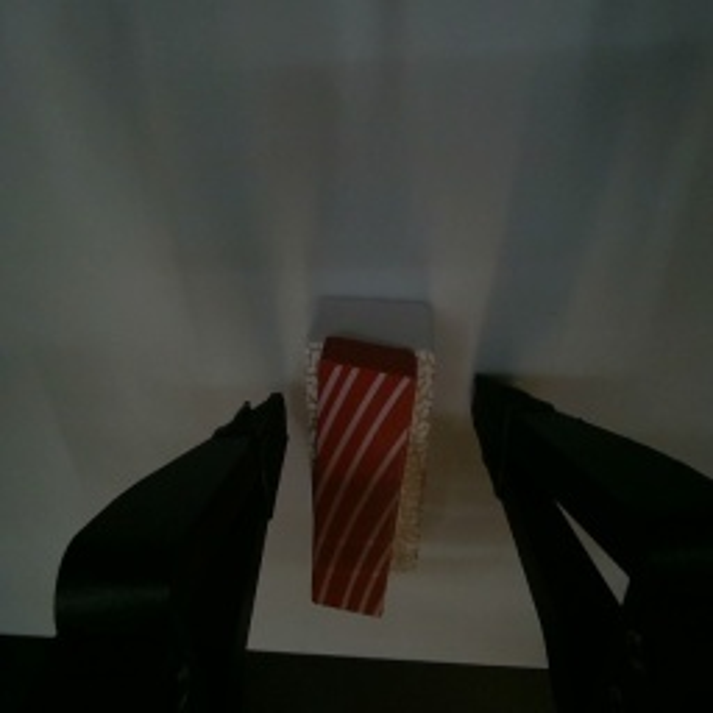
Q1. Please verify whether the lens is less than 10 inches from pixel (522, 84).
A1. Yes.

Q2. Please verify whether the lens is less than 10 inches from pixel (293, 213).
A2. Yes.

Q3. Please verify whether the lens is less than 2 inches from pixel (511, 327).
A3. No.

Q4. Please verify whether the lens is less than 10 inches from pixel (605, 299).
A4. Yes.

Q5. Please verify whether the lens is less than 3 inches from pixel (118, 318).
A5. No.

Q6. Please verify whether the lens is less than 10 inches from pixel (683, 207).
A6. Yes.

